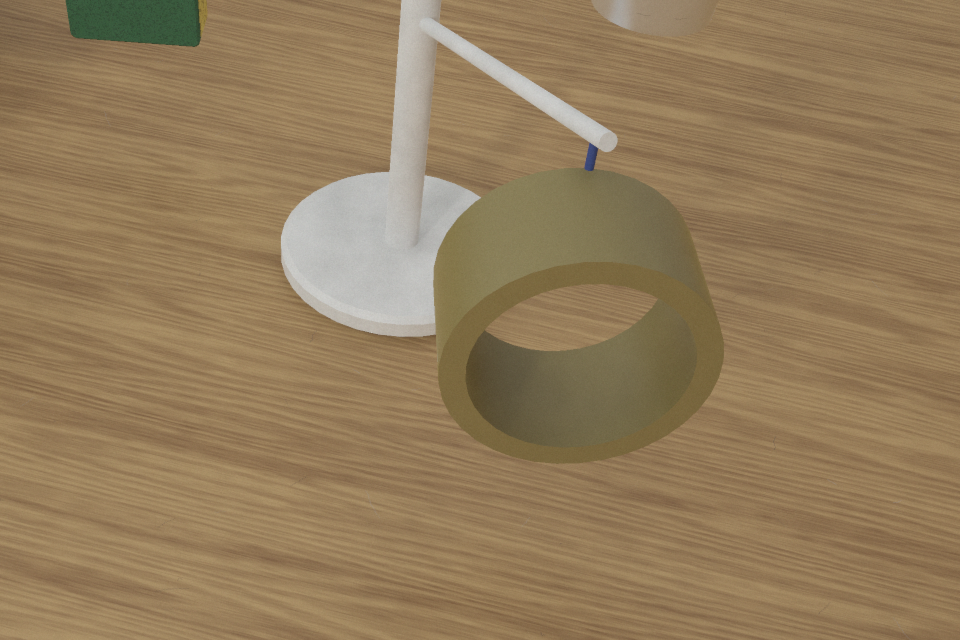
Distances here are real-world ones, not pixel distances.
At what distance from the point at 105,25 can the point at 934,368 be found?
467mm

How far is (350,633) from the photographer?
0.438 meters

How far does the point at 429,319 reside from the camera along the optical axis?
55.5cm

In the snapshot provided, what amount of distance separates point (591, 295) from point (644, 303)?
0.028m

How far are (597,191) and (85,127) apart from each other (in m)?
0.404

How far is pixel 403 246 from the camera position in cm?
58.8

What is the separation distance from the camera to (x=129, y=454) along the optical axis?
1.607ft

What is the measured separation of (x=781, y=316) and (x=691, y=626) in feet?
0.682

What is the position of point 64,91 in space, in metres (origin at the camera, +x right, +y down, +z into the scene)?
(-0.250, -0.138, 0.685)

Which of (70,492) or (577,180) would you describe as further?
(70,492)

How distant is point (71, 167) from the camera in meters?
0.632

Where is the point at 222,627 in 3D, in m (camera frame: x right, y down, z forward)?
(-0.098, 0.117, 0.434)

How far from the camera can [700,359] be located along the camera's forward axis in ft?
1.220

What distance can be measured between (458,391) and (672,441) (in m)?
0.186

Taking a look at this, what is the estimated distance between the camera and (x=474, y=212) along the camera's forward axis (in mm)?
378

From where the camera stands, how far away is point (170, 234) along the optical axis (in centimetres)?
59.9

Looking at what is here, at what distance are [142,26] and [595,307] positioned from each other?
279mm

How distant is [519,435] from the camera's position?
395 millimetres

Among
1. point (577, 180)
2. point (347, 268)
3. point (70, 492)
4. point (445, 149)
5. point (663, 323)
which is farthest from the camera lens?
point (445, 149)

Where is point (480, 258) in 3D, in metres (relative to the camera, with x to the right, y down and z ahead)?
(0.000, -0.019, 0.360)

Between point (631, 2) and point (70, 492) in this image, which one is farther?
point (631, 2)

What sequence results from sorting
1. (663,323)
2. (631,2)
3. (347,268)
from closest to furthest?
1. (663,323)
2. (631,2)
3. (347,268)
